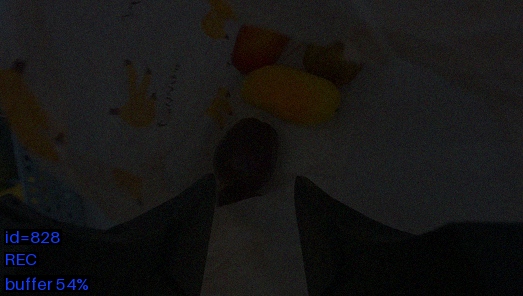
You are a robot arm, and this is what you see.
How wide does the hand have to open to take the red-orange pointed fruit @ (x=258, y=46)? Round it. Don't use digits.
two inches
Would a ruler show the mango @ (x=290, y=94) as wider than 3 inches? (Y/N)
N
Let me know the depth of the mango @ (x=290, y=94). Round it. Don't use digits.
twelve inches
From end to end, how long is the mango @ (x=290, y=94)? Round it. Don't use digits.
four inches
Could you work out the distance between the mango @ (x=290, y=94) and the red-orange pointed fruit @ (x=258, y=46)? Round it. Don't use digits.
three inches
